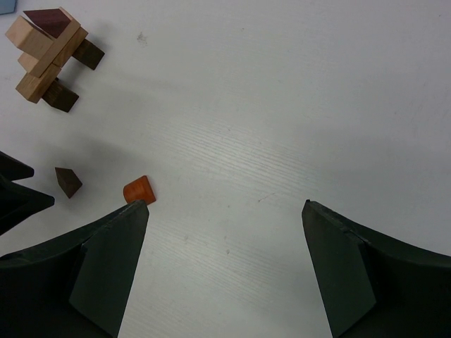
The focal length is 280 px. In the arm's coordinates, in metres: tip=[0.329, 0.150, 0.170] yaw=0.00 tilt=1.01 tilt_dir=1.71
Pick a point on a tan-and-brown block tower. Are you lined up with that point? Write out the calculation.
Tan-and-brown block tower: at (46, 60)
Going straight down, the gripper lands at: (260, 207)
Offset right in the picture ≈ -0.258 m
Offset up in the picture ≈ 0.185 m
Picture right, in the arm's axes = (cos(yaw), sin(yaw)) = (cos(0.00), sin(0.00)) = (1.000, 0.000)
Picture up, in the arm's axes = (-sin(yaw), cos(yaw)) = (0.000, 1.000)
Move = offset right × picture right + offset up × picture up = -0.258 × (1.000, 0.000) + 0.185 × (0.000, 1.000) = (-0.258, 0.185) m
New position = tip + move = (0.329, 0.150) + (-0.258, 0.185) = (0.071, 0.335) m
Length of the move = √((-0.258)² + 0.185²) = 0.317 m
Lined up (within 0.02 m)? 0.317 ≥ 0.02, so no
